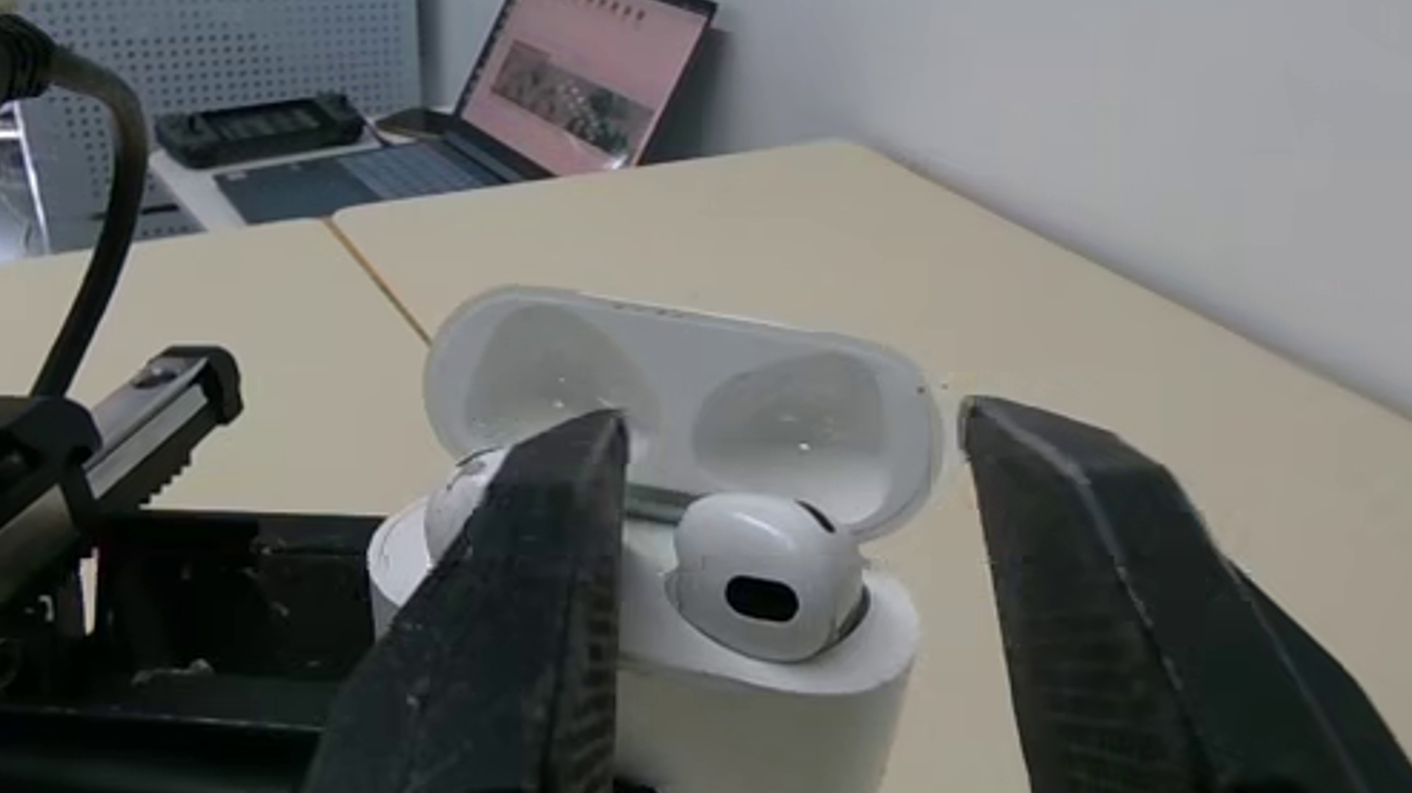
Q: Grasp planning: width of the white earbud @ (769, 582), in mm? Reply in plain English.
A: Probably around 17mm.
